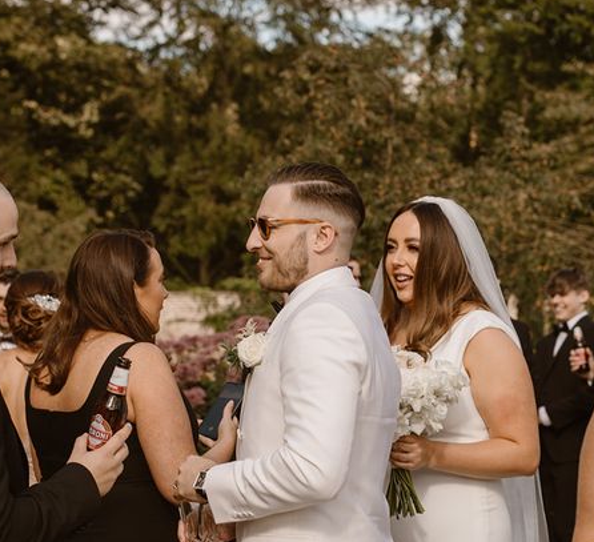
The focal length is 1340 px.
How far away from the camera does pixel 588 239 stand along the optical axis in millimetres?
24022

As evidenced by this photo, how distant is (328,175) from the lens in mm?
3773

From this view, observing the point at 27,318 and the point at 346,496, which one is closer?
the point at 346,496

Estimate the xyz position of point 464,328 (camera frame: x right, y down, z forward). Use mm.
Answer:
(610, 209, 4868)

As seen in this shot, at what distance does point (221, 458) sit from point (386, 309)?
1.59 m

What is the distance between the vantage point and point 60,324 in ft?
14.7

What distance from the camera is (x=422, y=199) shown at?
5.24 m

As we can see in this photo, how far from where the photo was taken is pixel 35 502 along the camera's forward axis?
3225mm

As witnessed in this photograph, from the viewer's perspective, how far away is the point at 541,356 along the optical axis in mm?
9468

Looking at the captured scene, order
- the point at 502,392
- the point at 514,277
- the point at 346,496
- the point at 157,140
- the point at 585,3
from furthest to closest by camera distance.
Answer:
the point at 157,140 → the point at 585,3 → the point at 514,277 → the point at 502,392 → the point at 346,496

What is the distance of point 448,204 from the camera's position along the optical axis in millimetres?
5142

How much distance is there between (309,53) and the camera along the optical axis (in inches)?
795

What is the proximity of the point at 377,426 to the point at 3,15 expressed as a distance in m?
32.3

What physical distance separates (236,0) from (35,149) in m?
6.64

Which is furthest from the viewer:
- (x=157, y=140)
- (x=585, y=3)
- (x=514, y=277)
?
(x=157, y=140)

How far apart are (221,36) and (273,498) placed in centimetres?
3234

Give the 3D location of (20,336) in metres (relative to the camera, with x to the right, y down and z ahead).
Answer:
(-1.13, 0.26, 5.50)

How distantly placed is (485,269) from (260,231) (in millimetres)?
1570

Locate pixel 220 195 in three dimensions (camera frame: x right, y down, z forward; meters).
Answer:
(-2.01, -1.99, 35.10)

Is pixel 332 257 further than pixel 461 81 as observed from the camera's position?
No

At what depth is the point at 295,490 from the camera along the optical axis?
133 inches

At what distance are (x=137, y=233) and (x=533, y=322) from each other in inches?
510

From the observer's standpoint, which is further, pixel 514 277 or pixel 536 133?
pixel 536 133
